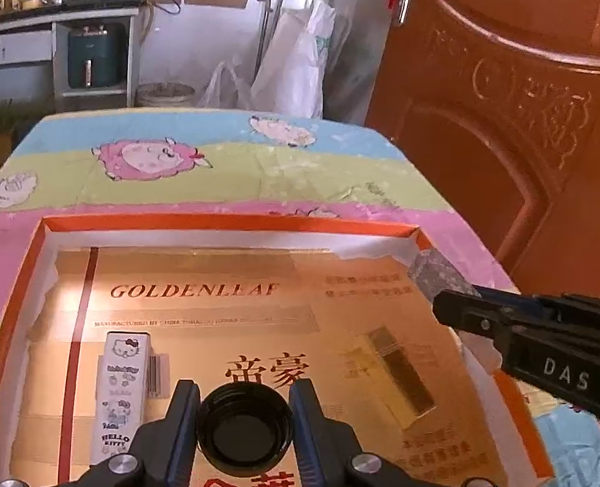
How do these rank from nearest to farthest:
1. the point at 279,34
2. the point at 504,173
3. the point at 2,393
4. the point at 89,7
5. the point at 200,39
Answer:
the point at 2,393 < the point at 504,173 < the point at 89,7 < the point at 279,34 < the point at 200,39

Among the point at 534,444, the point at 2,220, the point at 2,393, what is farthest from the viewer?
the point at 2,220

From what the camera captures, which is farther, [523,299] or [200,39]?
[200,39]

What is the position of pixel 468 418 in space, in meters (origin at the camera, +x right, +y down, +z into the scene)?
(0.113, 0.108, 0.211)

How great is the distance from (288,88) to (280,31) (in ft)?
1.024

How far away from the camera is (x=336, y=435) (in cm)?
8.8

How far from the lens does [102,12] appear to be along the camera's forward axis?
1114 millimetres

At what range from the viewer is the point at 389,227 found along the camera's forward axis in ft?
1.018

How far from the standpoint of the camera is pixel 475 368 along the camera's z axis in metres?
0.237

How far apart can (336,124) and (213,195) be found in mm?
329

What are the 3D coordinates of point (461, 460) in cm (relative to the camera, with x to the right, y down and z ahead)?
(10.2, 12.4, 18.7)

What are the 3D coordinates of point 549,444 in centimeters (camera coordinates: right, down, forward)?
(19.1, 13.6, 20.8)

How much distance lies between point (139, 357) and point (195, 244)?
111mm

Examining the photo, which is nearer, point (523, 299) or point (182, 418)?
point (182, 418)

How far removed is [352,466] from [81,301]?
0.666ft

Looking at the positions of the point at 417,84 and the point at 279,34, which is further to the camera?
the point at 279,34

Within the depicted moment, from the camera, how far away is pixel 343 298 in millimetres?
267

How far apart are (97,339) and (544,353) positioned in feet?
0.720

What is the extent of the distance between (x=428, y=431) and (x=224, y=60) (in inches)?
78.62

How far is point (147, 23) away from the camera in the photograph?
1558 mm

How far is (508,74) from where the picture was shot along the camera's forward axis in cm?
59.8

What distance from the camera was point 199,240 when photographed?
0.885 ft

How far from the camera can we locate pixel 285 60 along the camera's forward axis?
1.323 meters
